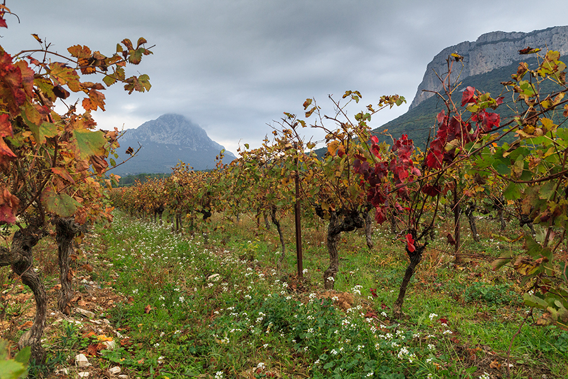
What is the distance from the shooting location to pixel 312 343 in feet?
11.2

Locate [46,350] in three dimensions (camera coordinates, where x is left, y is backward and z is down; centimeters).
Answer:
(263, -303, 178)

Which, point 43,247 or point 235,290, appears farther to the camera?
point 43,247

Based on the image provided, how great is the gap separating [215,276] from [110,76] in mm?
5026

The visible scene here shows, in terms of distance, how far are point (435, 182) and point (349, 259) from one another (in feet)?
17.9

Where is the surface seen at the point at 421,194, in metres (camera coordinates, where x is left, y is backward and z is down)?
(-2.43, -4.85, 0.10)

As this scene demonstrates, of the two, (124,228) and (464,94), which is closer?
(464,94)

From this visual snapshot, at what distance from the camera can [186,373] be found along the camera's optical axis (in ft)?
10.3

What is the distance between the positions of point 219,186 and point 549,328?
8.57 metres

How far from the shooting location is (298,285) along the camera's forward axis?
5.67 metres

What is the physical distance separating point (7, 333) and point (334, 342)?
3761mm

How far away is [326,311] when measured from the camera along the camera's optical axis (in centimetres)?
386

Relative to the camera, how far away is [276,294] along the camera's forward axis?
4566 mm

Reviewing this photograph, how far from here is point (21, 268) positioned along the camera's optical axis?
271 cm

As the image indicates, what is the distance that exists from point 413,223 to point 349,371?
190 centimetres

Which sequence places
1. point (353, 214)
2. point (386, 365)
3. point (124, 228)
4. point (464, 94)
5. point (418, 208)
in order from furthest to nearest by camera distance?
point (124, 228) → point (353, 214) → point (418, 208) → point (386, 365) → point (464, 94)

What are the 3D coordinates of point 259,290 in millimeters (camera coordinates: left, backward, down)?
(468, -5137, 1892)

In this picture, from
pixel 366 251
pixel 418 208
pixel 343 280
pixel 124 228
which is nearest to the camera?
pixel 418 208

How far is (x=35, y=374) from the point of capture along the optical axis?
2658mm

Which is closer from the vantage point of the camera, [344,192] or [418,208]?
[418,208]

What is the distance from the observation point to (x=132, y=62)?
1465mm

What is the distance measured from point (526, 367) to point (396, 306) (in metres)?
1.53

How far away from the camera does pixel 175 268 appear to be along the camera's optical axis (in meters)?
6.41
